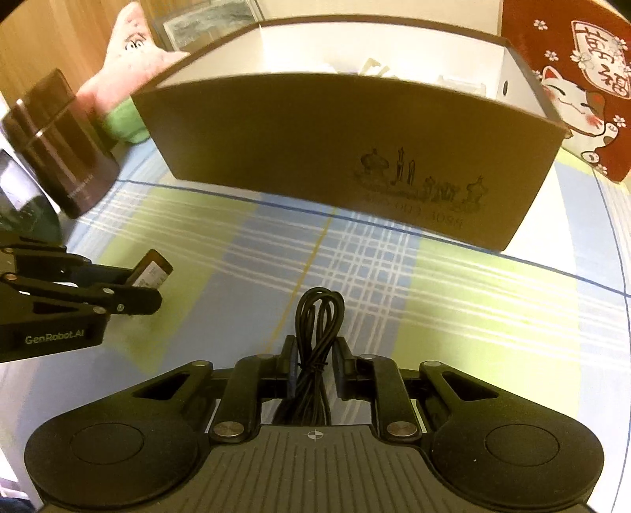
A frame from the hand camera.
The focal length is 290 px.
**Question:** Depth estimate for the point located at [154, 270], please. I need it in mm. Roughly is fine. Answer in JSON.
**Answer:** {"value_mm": 182}

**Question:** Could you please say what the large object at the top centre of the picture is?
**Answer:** An open brown box with a white interior.

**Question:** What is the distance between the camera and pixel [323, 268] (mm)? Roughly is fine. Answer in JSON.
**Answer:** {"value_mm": 216}

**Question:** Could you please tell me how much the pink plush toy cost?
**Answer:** I'm sorry, but the price of the plush toy can't be told from this photo.

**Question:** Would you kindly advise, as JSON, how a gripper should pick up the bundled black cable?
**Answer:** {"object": "bundled black cable", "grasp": "close the jaws gently around the middle of the bundle", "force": "light to moderate", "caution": "lift slowly and avoid pinching or sharply bending the cable"}

